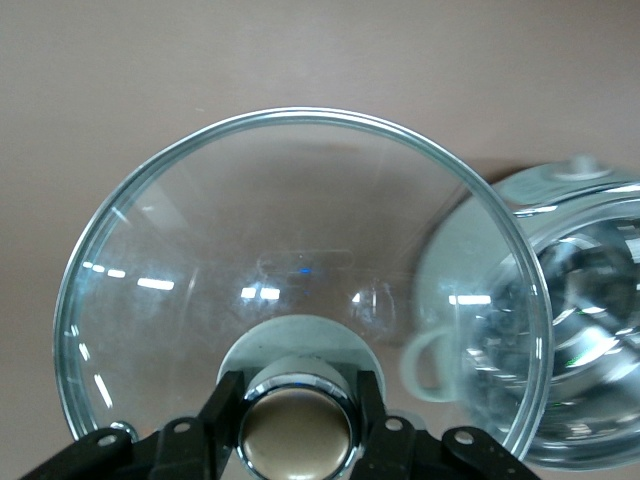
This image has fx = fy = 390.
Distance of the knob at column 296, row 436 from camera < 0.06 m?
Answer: No.
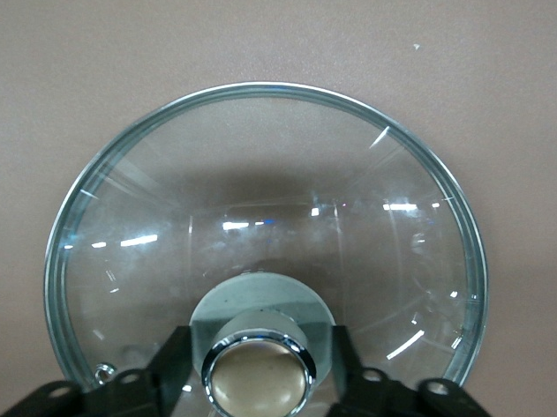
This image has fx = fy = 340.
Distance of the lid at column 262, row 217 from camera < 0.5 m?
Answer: Yes.
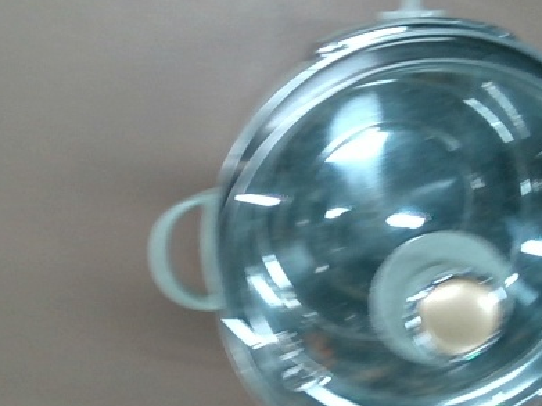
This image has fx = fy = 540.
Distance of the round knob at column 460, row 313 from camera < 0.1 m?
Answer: No.
